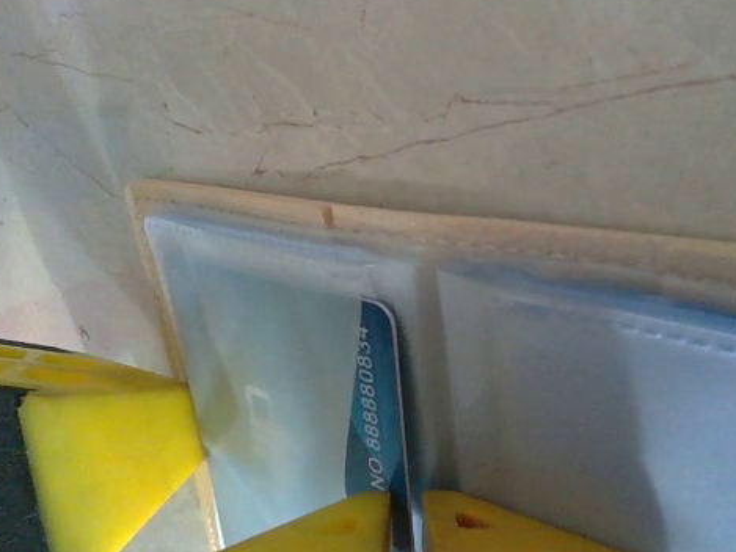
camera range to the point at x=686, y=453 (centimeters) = 6.4
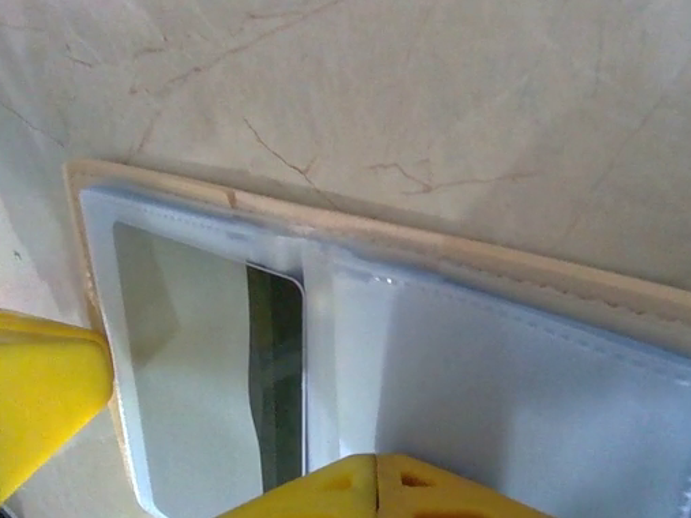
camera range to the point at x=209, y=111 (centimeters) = 10.4
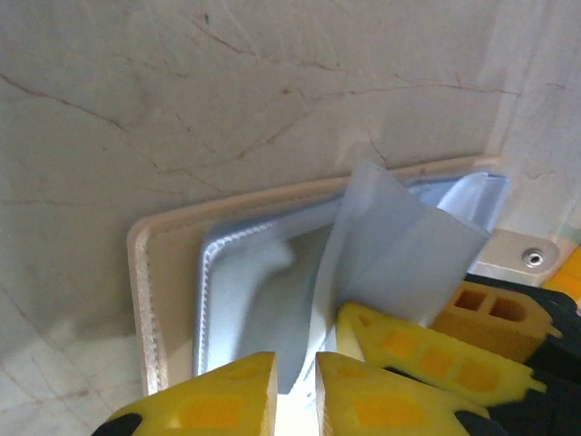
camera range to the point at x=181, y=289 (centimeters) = 9.8
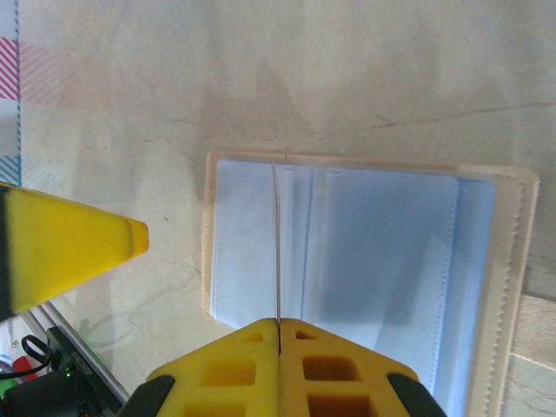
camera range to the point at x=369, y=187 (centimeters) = 14.0
